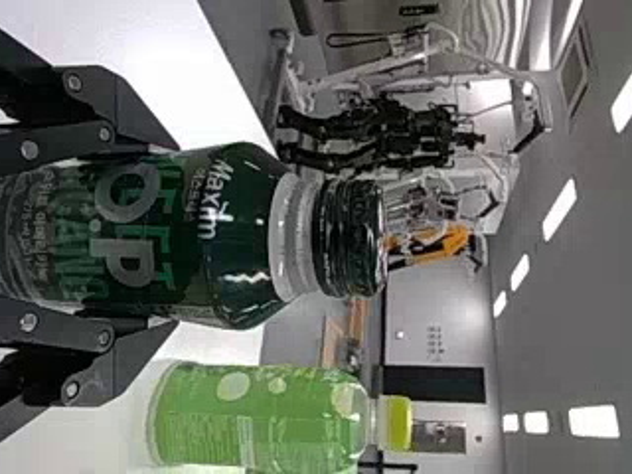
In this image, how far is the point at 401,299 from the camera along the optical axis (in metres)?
8.277

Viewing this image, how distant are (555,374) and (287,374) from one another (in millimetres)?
5711

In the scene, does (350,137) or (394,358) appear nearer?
(350,137)

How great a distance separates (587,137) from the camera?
416.6 centimetres

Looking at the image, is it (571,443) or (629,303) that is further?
(571,443)

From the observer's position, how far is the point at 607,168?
3.729 m

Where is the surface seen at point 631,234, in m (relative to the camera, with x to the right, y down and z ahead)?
(2.631, -0.024, 3.318)

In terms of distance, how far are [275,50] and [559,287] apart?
13.706 ft

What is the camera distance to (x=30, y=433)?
18.4 centimetres

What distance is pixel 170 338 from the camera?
28.3cm

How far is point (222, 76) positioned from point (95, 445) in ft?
0.894

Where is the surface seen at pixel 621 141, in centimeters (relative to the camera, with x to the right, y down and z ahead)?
(268.6, -84.7, 350.1)

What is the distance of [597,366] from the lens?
3.872 metres

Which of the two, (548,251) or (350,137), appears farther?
(548,251)

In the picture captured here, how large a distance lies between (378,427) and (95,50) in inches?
9.98

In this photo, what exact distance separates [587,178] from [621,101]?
930mm

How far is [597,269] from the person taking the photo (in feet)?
12.812

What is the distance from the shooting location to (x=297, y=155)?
2.803 metres

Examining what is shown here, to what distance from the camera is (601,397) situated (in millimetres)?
3771

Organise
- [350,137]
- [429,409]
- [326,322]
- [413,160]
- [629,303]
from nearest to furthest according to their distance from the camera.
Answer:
1. [350,137]
2. [413,160]
3. [629,303]
4. [326,322]
5. [429,409]

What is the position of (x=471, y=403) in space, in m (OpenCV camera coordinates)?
(2.820, 3.042, 7.522)

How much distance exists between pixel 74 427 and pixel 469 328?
832.1 cm

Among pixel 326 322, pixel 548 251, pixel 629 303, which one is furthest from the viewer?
pixel 548 251
